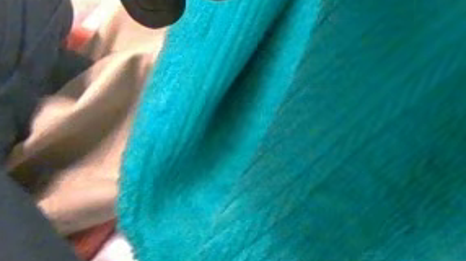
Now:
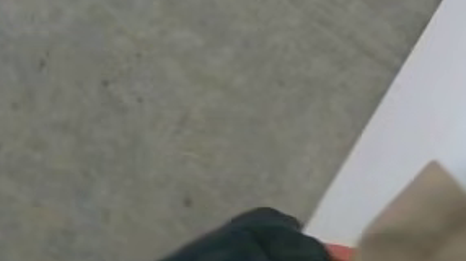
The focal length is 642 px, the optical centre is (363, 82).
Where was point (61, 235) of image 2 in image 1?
out of view
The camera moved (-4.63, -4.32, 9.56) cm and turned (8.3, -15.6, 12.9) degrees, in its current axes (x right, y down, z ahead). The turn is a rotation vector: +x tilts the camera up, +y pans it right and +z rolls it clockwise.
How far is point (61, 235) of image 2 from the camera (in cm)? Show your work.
Match in image 1: out of view, so can't triangulate
Depth by eye ≈ 51.7 cm
